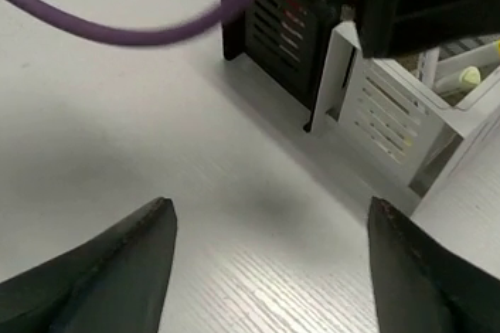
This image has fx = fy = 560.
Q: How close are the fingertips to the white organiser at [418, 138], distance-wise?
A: 0.236 m.
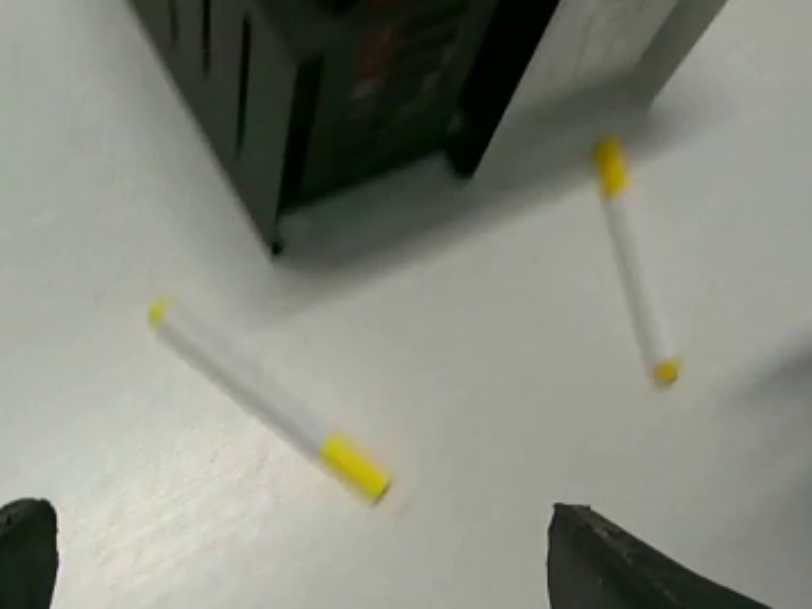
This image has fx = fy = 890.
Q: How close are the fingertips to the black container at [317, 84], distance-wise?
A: 0.192 m.
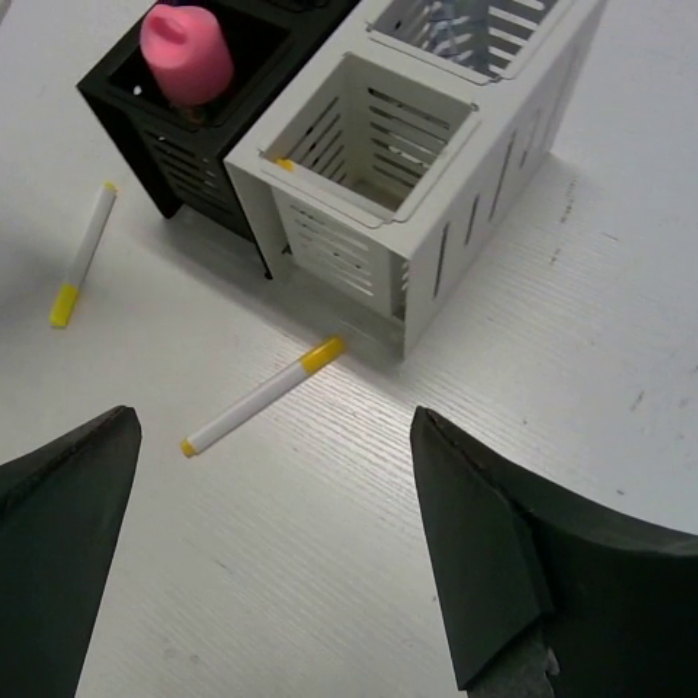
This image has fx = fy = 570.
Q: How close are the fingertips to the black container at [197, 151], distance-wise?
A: 0.197 m.
